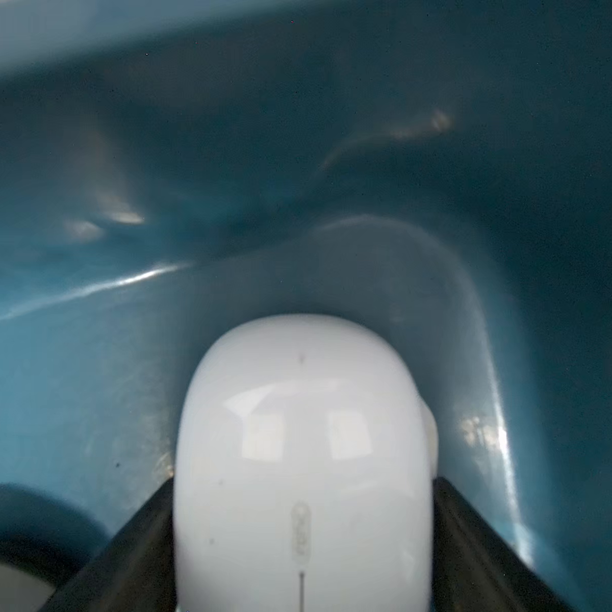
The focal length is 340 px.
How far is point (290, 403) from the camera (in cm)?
7.2
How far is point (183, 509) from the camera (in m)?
0.071
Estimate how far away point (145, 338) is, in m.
0.095
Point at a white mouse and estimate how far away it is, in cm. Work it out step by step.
Location: (305, 462)
Endpoints: (175, 463), (435, 463)
Span in the image = 435 - 175 = 260 px
True span ~ 5.7 cm
Distance = focal length * true span / span in the image = 340 * 5.7 / 260 = 7.5 cm
